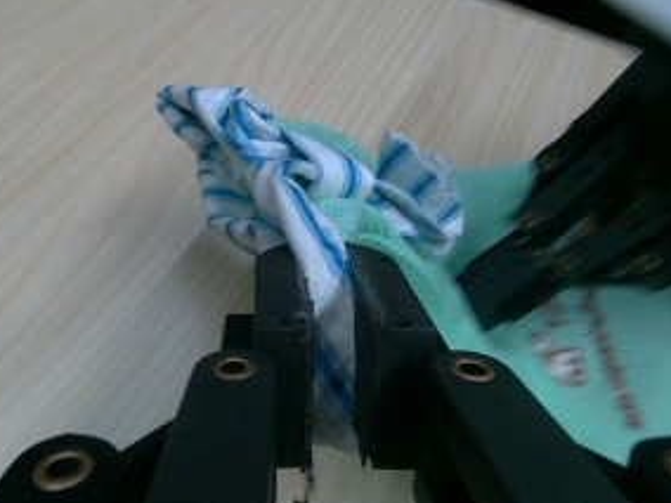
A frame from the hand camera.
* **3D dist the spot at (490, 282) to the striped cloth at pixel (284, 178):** 0.11 m
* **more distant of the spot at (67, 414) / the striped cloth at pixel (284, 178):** the spot at (67, 414)
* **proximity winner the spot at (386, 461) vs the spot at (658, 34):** the spot at (386, 461)
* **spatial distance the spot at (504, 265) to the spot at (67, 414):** 0.17 m
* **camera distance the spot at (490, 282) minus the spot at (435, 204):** 0.05 m
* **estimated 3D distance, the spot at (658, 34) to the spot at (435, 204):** 0.07 m
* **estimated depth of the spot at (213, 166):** 0.14 m
